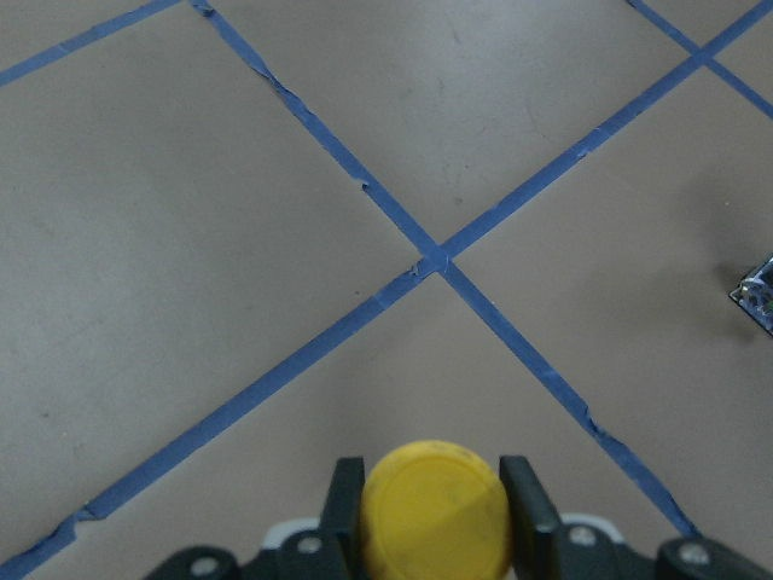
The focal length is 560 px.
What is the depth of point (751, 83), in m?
0.361
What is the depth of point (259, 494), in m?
0.245
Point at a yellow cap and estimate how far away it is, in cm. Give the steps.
Location: (433, 512)
Edges: (361, 510), (507, 510)
Span in the image = 507 - 361 = 146 px
Actual span ≈ 3.5 cm
Distance from the camera = focal length · actual span / span in the image = 560 · 3.5 / 146 = 13.4 cm
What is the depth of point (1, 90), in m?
0.316
